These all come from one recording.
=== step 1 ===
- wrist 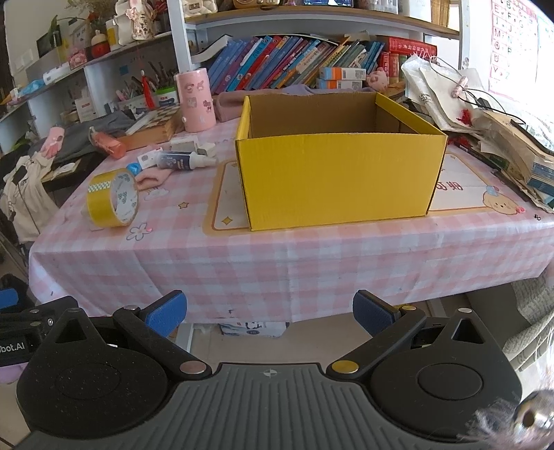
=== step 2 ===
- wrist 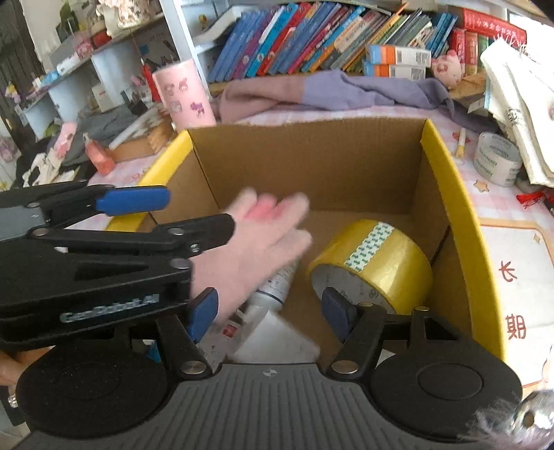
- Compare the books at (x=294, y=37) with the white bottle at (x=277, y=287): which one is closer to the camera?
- the white bottle
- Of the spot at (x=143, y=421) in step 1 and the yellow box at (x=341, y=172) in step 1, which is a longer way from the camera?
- the yellow box at (x=341, y=172) in step 1
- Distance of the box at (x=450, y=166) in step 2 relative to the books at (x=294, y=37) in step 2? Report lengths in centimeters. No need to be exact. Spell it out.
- fifty-six centimetres
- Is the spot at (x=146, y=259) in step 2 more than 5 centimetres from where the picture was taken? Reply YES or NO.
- YES
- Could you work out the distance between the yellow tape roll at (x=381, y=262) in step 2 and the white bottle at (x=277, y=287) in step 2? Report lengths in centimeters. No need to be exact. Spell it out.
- nine centimetres
